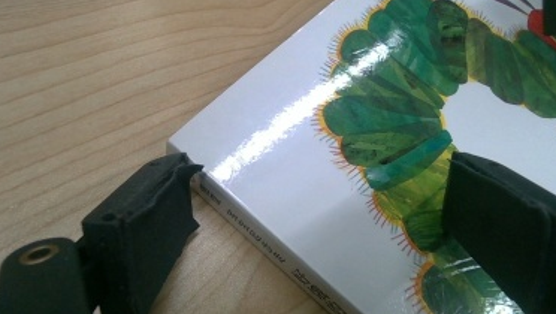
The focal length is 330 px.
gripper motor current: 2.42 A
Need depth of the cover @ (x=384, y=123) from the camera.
Somewhere near 4.0 inches.
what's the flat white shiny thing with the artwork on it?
It's a book.
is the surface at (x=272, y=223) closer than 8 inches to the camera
Yes
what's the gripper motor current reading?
The gripper motor current is 2.42 A.
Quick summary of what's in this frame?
A glossy white picture book with a green caterpillar illustration lies on a light wood-grain surface, with black gripper fingers at the edges of the view.
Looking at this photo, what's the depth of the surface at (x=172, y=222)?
That's 3.1 inches.
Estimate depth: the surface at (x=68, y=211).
3.7 inches from the camera.
